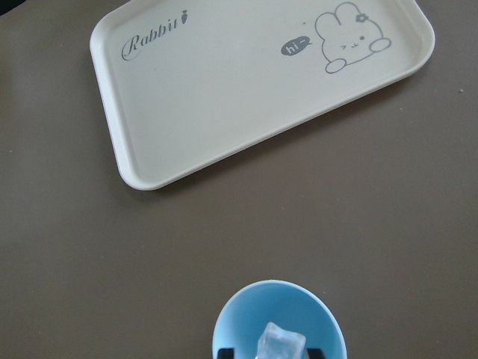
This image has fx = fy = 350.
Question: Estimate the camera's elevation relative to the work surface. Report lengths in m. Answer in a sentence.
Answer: The camera is at 0.292 m.

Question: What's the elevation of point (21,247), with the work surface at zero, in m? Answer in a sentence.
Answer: It's 0.000 m up.

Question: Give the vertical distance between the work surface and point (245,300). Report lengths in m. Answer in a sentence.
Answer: It's 0.070 m up.

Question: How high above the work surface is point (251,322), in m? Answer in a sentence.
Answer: Its height is 0.046 m.

